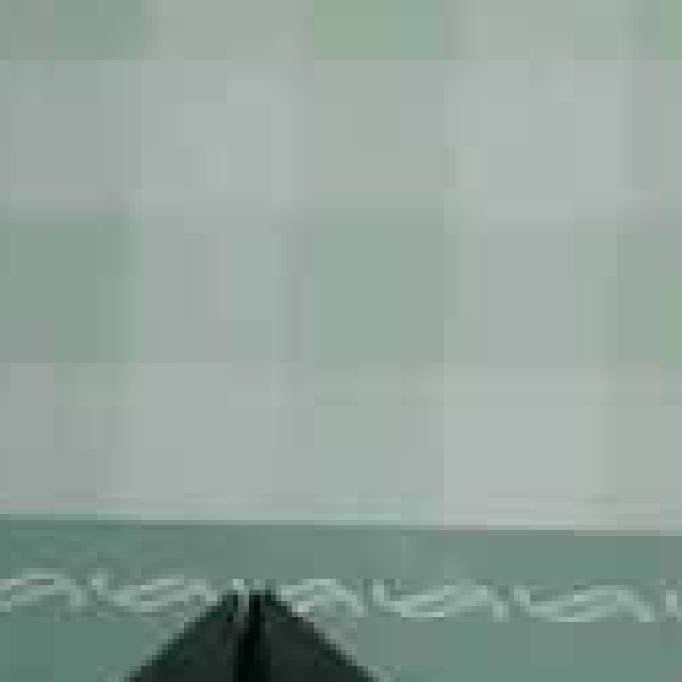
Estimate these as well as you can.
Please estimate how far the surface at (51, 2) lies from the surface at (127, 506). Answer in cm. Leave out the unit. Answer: 14.0
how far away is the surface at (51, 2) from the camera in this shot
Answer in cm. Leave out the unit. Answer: 33.9
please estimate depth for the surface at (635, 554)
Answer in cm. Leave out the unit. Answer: 32.2
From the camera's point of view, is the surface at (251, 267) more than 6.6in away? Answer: Yes.
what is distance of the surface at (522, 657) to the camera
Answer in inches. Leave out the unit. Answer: 12.7
